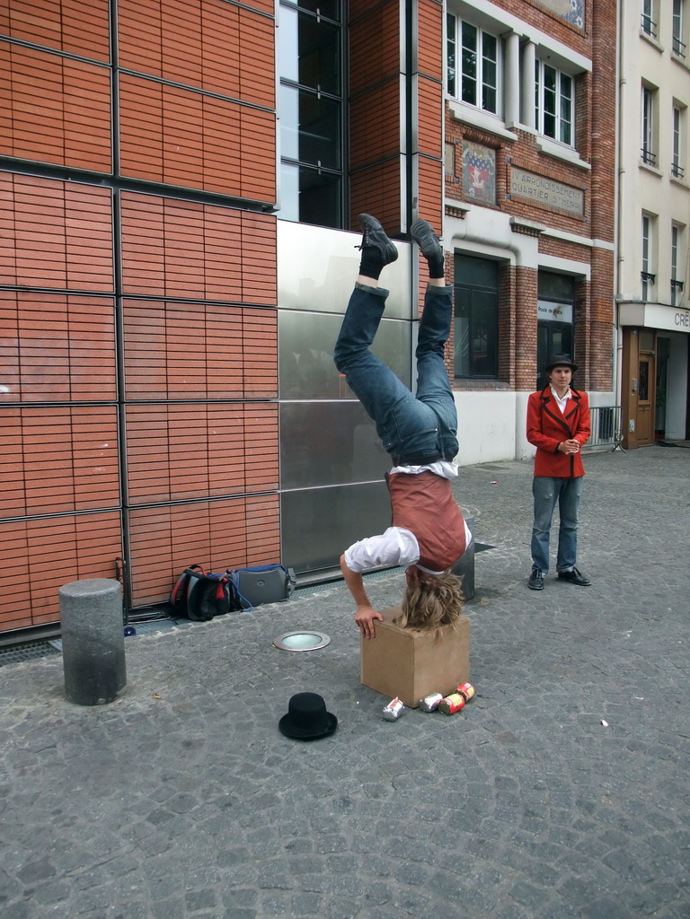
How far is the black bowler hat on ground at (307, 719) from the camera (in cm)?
377.7
